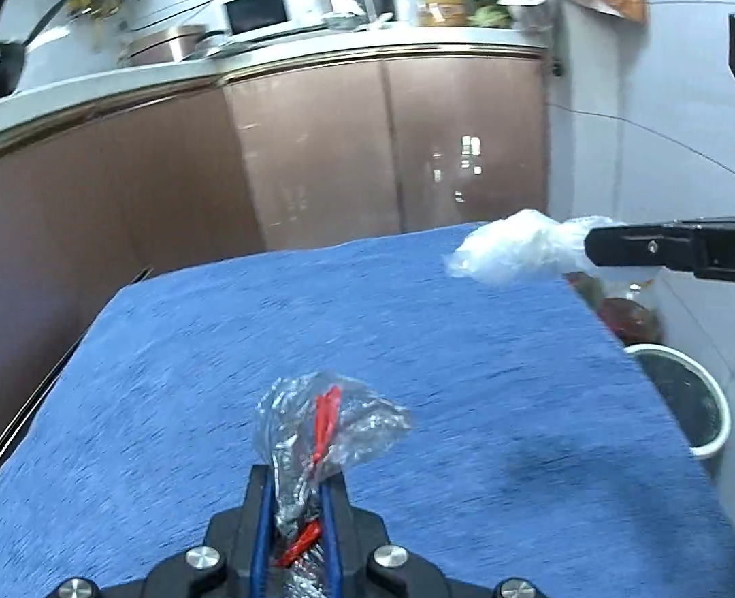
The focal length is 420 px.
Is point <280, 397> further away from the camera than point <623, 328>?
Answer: No.
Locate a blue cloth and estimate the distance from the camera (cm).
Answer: <167, 385>, 33.6 centimetres
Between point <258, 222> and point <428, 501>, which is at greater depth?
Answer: Point <258, 222>.
